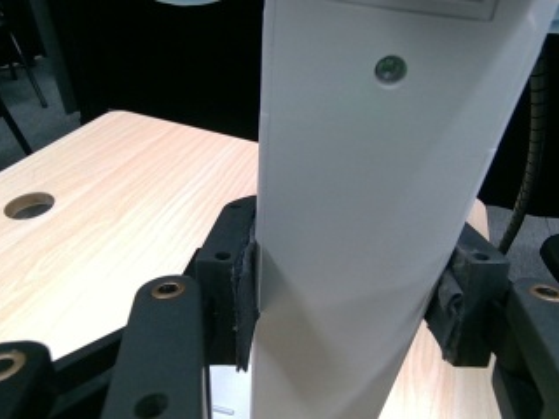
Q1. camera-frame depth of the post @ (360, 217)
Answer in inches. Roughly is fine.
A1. It's 3 in away.

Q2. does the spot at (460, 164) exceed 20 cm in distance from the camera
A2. no

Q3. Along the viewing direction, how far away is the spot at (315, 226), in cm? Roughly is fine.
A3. About 8 cm from the camera.

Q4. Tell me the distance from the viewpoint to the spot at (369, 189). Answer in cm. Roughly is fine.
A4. Estimated at 7 cm.

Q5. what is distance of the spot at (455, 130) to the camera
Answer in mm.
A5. Its depth is about 63 mm.

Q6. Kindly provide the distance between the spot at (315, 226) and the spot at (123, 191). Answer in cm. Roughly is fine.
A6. It comes to 44 cm.

